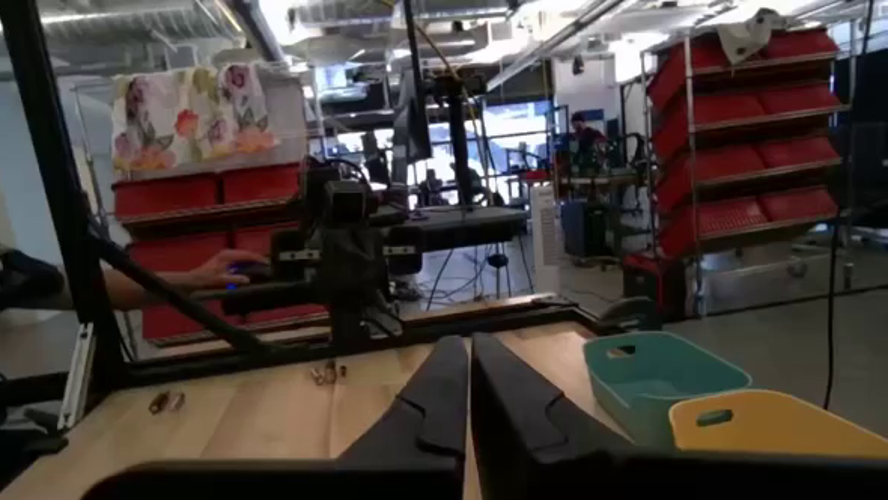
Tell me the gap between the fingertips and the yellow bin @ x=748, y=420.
39.7 cm from the fingertips.
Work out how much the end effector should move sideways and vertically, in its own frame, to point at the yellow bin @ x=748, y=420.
The gripper should go 26.1 cm to the right and 19.3 cm down.
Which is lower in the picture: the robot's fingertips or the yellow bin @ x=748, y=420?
In the picture, the yellow bin @ x=748, y=420 appears lower than the robot's fingertips.
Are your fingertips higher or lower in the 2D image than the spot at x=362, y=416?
The fingertips are higher in the 2D image.
